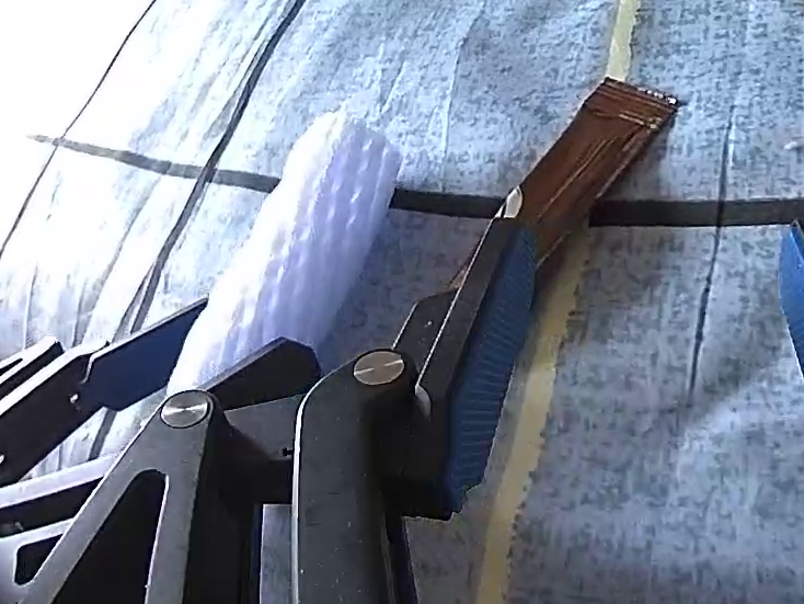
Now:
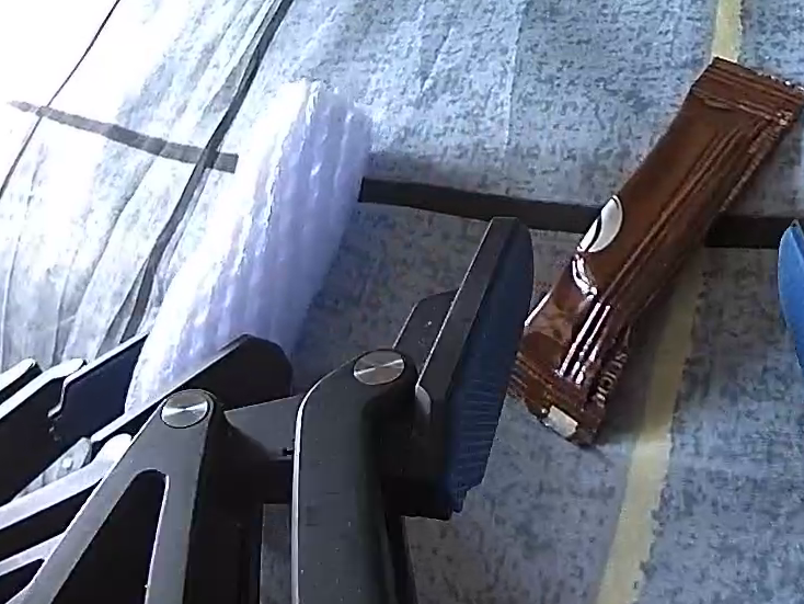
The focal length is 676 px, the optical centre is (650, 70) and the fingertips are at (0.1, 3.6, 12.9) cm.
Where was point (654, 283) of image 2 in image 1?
[544, 255]
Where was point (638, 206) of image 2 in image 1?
[534, 195]
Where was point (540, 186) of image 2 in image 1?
[468, 184]
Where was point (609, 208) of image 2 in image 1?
[511, 198]
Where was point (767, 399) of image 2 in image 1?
[628, 342]
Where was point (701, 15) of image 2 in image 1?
[599, 45]
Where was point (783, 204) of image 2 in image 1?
[651, 190]
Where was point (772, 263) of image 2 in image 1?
[640, 239]
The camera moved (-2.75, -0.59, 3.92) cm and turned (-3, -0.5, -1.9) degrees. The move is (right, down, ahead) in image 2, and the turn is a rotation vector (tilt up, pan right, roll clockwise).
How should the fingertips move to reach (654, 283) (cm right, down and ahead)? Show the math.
Match in image 1: (544, 255)
Lens distortion: small
With the camera's turn undone = (544, 255) rotated by (3, 0.5, 1.9) degrees = (546, 214)
Parallax in x = 546 - 654 = -108 px
Pixels from centre = 546 - 650 = -104 px
Depth = (focal length * move right - pixels from centre * move ahead) / parallax = (676 * (-2.75) - (-104) * 3.92) / (-108) = (-1859 - (-407.68)) / (-108) = -1451.32 / (-108) = 13.4 cm
Right of the camera ≈ 0.1 cm
Down from the camera ≈ 4.4 cm
Offset = (right, down, depth) - fingertips = (0.1, 4.4, 13.4) - (0.1, 3.6, 12.9) = (0.0, 0.8, 0.5) cm
Between the fingers? yes
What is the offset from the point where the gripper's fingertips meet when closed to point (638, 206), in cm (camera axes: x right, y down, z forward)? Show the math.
Match in image 1: (534, 195)
Lens distortion: small
With the camera's turn undone = (534, 195) rotated by (3, 0.5, 1.9) degrees = (538, 155)
Parallax in x = 538 - 638 = -100 px
Pixels from centre = 538 - 650 = -112 px
Depth = (focal length * move right - pixels from centre * move ahead) / parallax = (676 * (-2.75) - (-112) * 3.92) / (-100) = (-1859 - (-439.04)) / (-100) = -1419.96 / (-100) = 14.2 cm
Right of the camera = (x - centre x) * depth / focal length = (638 - 650) * 14.2 / 676 = -0.3 cm
Down from the camera = (y - centre y) * depth / focal length = (206 - 70) * 14.2 / 676 = 2.9 cm
Offset = (right, down, depth) - fingertips = (-0.3, 2.9, 14.2) - (0.1, 3.6, 12.9) = (-0.4, -0.7, 1.3) cm
Between the fingers? maybe
